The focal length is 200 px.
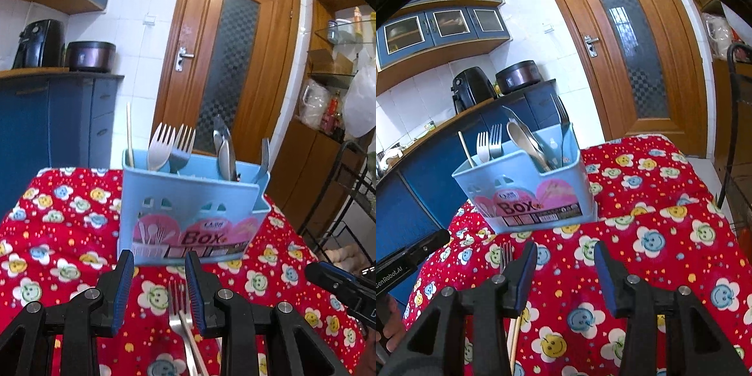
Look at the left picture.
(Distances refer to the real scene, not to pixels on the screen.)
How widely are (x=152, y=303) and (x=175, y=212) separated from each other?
0.341 ft

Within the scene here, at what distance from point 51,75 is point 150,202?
0.661 m

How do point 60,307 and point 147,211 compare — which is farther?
point 147,211

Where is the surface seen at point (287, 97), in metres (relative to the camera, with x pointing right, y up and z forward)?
(0.745, 0.666, 1.232)

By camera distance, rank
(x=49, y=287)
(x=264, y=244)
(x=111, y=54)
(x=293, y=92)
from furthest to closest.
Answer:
(x=293, y=92) → (x=111, y=54) → (x=264, y=244) → (x=49, y=287)

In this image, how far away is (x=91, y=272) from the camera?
21.1 centimetres

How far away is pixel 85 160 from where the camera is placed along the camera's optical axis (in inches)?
39.93

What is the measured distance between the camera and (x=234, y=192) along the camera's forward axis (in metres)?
0.206

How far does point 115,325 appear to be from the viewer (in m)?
0.059

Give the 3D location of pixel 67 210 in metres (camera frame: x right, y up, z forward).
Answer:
(-0.204, -0.035, 0.294)

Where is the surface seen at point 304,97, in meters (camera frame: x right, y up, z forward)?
(0.756, 0.581, 1.025)

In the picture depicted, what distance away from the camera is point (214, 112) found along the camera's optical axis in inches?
52.54

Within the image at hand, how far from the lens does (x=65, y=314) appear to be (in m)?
0.053

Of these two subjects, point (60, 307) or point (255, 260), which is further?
point (255, 260)

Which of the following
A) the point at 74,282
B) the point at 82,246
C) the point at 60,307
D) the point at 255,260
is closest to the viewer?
the point at 60,307

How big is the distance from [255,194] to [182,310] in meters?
0.153

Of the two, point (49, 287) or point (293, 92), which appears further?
point (293, 92)

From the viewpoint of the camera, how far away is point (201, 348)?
0.158 metres

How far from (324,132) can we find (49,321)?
122.5 cm

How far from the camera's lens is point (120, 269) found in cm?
9.2

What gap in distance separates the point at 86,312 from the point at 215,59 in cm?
144.1

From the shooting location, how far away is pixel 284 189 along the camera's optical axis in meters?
1.150

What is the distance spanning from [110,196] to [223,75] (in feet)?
4.009
